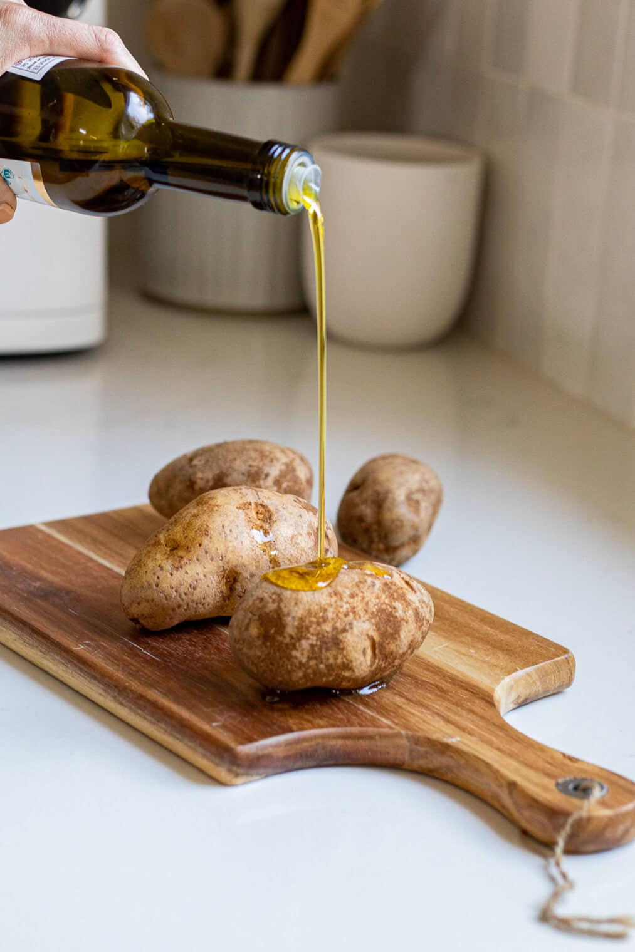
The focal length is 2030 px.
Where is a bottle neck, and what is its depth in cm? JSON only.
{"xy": [221, 165], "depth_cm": 96.7}
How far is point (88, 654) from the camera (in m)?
0.993
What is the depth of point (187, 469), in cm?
114.6
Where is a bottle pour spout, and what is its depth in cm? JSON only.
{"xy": [301, 182], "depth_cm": 95.5}
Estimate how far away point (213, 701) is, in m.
0.961
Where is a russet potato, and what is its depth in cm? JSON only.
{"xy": [219, 553], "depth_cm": 101.5}
